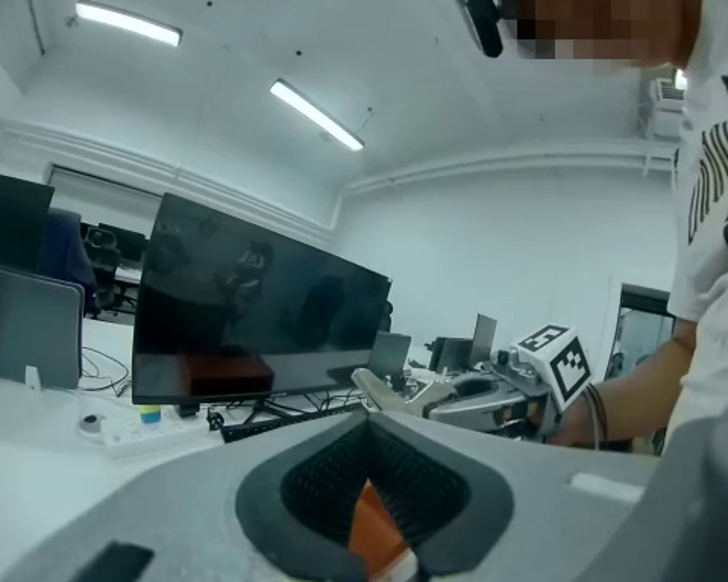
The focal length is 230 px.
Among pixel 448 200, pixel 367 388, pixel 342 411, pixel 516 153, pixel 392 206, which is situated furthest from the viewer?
pixel 392 206

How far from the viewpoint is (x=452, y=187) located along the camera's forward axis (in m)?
2.770

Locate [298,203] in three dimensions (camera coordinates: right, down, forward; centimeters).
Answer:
(-108.8, -145.1, 361.3)

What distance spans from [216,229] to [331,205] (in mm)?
3944

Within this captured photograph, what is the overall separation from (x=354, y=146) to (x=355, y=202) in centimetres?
157.0

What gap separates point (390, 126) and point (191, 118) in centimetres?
268.1

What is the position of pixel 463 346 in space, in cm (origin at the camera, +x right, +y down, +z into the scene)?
(73.2, 40.4, 157.6)

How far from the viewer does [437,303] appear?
2.616 metres

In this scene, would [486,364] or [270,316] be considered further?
[486,364]

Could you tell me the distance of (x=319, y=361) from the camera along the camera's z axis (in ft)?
1.917

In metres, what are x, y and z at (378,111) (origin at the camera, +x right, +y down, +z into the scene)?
(0.177, -2.298, 2.519)

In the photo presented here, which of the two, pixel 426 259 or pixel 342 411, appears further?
pixel 426 259

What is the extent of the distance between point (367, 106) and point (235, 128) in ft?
6.126

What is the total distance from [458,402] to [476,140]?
133.73 inches

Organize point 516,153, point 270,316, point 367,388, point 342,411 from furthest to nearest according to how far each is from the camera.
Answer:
point 516,153, point 342,411, point 270,316, point 367,388

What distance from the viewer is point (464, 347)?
1599mm

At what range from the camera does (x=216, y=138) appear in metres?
2.540

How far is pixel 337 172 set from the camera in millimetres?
3884

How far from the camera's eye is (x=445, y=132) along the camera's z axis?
2584mm

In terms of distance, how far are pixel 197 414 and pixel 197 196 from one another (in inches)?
126.71

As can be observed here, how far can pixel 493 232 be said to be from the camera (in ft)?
7.551

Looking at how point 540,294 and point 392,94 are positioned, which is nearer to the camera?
point 540,294

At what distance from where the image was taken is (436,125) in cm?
250.8
